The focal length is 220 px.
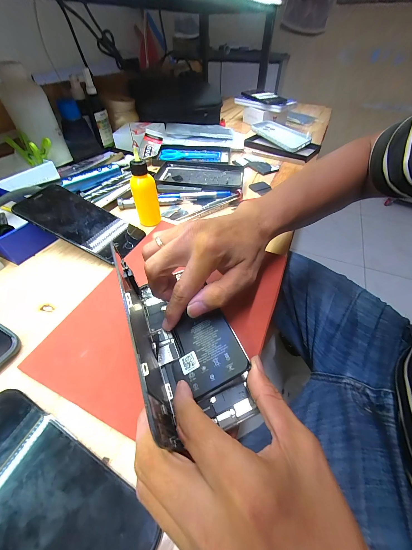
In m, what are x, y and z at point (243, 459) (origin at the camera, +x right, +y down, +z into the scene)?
(0.019, 0.090, 0.109)

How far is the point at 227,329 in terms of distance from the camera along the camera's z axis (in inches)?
7.98

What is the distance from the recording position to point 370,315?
0.418m

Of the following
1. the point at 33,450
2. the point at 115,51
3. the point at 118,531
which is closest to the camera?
the point at 118,531

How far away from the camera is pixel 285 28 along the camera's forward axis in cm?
105.7

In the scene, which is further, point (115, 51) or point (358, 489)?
point (115, 51)

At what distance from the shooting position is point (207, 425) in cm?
12.7

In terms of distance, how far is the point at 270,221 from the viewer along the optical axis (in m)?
0.237

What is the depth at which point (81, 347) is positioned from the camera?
0.212 metres

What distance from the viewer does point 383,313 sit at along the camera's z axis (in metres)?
0.414

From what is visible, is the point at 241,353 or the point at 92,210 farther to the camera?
the point at 92,210

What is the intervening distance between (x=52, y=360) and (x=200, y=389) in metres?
0.138

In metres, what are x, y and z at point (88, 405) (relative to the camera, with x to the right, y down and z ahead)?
(-0.095, 0.105, 0.180)

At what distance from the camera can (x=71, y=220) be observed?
29.9 cm

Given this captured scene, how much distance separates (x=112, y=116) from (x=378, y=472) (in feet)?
2.689

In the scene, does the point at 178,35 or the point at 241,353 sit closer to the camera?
the point at 241,353

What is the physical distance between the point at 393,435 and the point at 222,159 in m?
0.594

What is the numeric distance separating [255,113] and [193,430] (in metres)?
0.793

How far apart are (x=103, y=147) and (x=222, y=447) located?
0.636 metres

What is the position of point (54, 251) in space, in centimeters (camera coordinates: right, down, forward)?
(-21.0, -3.3, 31.0)

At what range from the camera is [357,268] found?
4.207ft

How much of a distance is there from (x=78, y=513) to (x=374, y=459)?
35.4cm

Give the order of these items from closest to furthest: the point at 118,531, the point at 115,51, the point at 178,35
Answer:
the point at 118,531
the point at 115,51
the point at 178,35
